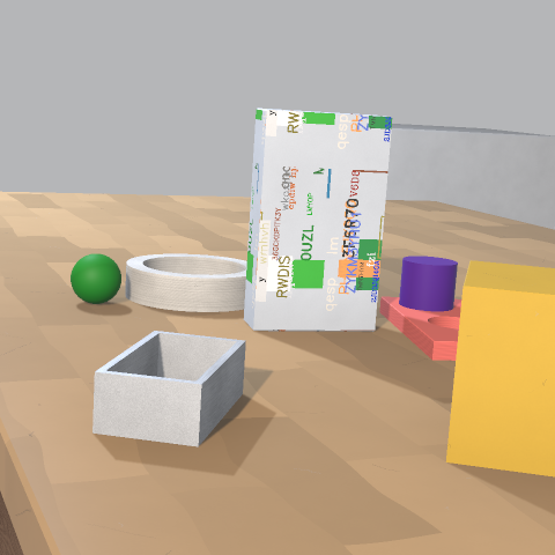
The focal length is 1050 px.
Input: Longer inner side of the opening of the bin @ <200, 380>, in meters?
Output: 0.078 metres
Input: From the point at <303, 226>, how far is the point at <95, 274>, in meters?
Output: 0.148 metres
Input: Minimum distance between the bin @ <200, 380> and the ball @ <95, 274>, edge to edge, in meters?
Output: 0.179 metres
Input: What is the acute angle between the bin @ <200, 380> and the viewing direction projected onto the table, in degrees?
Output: 11 degrees
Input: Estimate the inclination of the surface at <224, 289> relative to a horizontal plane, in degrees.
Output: 90 degrees
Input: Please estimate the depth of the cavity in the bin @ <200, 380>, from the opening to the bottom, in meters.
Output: 0.024 metres
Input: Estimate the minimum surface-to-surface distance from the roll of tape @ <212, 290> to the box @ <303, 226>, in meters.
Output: 0.029 metres
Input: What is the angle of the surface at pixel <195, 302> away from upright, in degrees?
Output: 0 degrees
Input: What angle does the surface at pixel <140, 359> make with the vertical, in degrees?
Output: 0 degrees
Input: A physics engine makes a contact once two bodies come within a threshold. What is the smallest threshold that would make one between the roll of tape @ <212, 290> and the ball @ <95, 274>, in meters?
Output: 0.010 metres
